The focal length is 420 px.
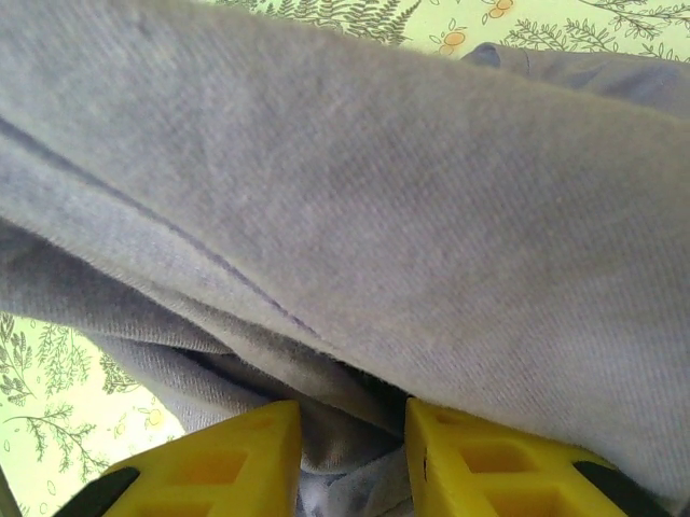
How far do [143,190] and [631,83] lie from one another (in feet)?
0.627

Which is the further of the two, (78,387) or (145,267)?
(78,387)

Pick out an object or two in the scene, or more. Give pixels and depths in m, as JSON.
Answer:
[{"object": "shirt", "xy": [377, 194], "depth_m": 0.055}]

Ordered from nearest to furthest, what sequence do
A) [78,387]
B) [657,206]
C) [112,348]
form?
[657,206] → [112,348] → [78,387]

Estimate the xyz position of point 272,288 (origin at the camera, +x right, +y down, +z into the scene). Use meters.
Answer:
(-0.011, 0.005, 0.063)

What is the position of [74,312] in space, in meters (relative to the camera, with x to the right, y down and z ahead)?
(-0.051, 0.010, 0.078)

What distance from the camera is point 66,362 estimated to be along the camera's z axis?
28.9 centimetres

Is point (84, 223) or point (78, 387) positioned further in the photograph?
point (78, 387)

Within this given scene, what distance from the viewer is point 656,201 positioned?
0.172 ft

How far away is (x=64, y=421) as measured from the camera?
10.67 inches

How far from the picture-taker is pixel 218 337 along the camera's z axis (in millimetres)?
80

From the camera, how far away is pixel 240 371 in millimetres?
96

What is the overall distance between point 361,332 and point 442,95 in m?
0.036

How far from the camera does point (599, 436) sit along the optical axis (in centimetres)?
6.4

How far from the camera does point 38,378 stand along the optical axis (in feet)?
0.961

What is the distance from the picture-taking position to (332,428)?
9.8cm

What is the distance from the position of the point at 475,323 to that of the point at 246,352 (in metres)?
0.044

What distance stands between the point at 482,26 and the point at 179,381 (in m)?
0.274
